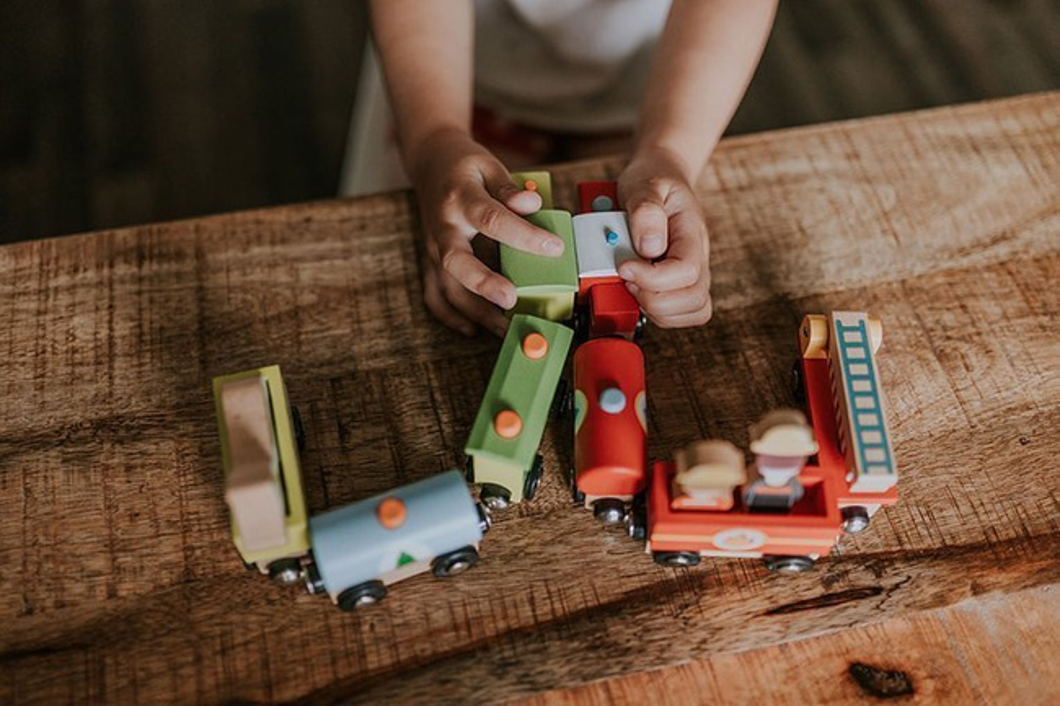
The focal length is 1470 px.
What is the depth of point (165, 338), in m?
0.688
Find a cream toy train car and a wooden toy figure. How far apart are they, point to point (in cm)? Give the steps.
Cream toy train car: pixel (263, 472), depth ≈ 58.2 cm
Wooden toy figure: pixel (778, 460), depth ≈ 59.4 cm
Offset across the image ≈ 20.6 cm
Depth offset = 59.4 - 58.2 = 1.2 cm
Straight-line distance = √(offset across the image² + depth offset²) = √(20.6² + 1.2²) = 20.6 cm
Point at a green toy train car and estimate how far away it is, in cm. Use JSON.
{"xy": [517, 411], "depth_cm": 62.5}
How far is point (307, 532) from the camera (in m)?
0.605
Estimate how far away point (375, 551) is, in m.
0.598
